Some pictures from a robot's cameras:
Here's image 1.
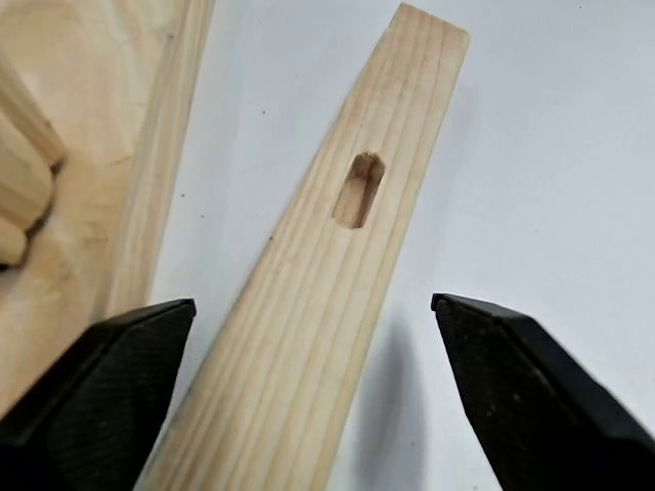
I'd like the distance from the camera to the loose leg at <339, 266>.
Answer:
9.9 centimeters from the camera.
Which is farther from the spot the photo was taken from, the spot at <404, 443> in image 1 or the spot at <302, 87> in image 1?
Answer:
The spot at <302, 87> in image 1 is the farther one.
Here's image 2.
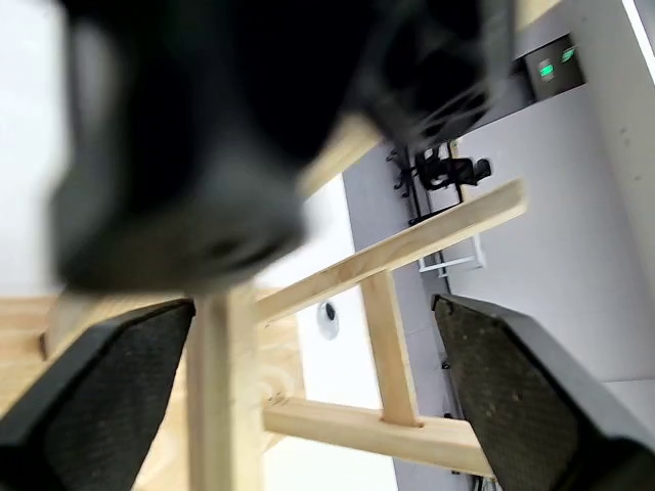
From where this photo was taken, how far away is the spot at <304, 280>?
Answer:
23.1 centimeters.
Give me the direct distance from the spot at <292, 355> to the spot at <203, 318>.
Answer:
About 23.7 centimeters, straight-line.
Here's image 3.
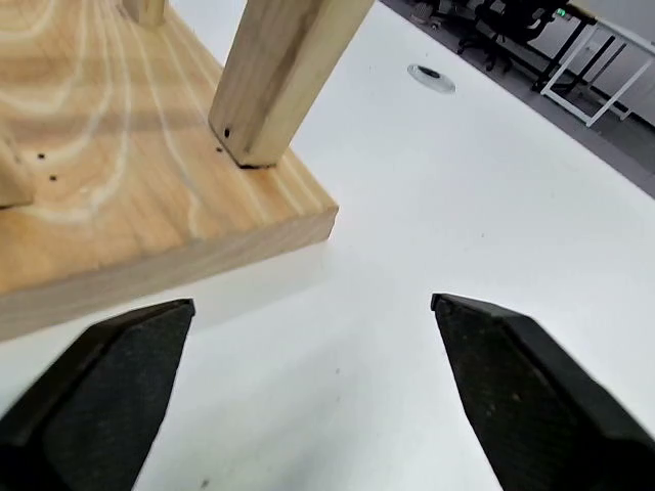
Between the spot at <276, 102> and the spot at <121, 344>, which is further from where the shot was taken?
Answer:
That's the spot at <276, 102>.
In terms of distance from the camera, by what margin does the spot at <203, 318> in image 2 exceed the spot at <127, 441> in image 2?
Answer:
Close to 3.3 centimeters.
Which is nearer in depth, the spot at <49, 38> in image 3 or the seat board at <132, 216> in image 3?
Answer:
The closer one is the seat board at <132, 216> in image 3.
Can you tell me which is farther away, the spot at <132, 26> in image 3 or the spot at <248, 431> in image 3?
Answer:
I'd go with the spot at <132, 26> in image 3.
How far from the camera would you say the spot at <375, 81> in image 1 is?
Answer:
About 12.3 centimeters from the camera.
